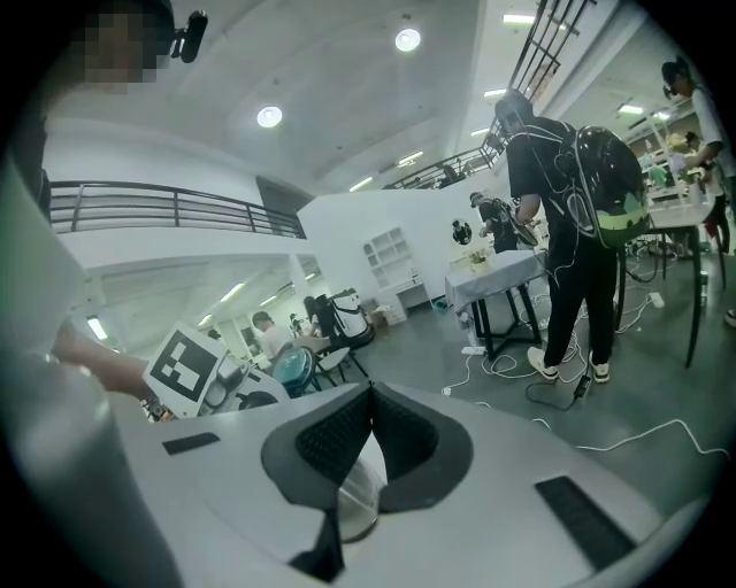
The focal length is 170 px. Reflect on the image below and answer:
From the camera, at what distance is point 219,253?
8.081 feet

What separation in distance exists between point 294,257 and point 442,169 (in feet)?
19.177

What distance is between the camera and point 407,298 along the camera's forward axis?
4031 millimetres

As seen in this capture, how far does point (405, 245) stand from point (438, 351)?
2.661 metres

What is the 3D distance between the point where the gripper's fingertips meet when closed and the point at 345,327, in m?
3.403

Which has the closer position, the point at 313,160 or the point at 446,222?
the point at 446,222

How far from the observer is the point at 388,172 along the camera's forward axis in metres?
7.296

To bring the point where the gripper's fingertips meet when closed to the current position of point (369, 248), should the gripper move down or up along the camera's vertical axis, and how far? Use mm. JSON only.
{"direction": "up", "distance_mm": 1203}

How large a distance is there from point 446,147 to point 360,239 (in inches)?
271.08

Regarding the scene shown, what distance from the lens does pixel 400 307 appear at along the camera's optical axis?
389.0cm

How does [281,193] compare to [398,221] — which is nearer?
[398,221]

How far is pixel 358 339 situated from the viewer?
3447 mm

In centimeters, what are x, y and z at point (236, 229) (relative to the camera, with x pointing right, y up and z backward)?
(-276.7, 139.0, -298.9)

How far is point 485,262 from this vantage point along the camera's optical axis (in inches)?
43.78

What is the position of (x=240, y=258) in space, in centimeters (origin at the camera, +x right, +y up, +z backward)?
(-260.7, 74.7, -304.3)

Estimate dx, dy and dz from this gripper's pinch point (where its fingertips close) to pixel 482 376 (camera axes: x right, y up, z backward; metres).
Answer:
(0.978, -0.639, -1.156)

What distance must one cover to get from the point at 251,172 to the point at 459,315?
610.8 cm

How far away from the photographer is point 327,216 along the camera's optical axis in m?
4.399

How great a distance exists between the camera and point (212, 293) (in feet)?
12.344

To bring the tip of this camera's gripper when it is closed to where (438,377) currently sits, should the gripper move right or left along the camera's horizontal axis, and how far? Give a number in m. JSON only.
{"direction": "right", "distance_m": 0.699}

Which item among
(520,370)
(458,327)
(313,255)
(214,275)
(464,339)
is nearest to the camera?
(520,370)

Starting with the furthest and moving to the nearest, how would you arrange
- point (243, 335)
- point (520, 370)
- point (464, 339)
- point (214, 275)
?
point (243, 335) > point (214, 275) > point (464, 339) > point (520, 370)

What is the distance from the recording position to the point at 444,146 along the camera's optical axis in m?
6.208

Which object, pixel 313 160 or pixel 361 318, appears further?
pixel 313 160

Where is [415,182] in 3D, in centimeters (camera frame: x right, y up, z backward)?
(161.2, 394.0, -530.2)

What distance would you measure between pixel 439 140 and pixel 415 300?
776.8cm

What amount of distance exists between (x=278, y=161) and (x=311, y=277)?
401.3cm
